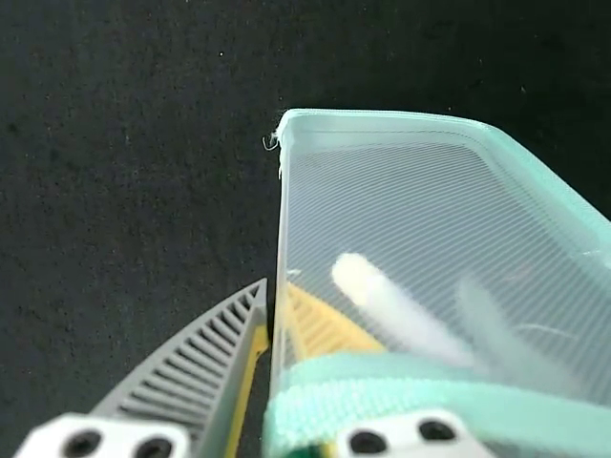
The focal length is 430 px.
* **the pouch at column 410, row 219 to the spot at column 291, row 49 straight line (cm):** 12.0
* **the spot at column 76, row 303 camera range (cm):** 27.0
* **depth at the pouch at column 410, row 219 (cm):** 19.8
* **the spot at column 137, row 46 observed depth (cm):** 24.7
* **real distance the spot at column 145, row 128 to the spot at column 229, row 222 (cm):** 7.3
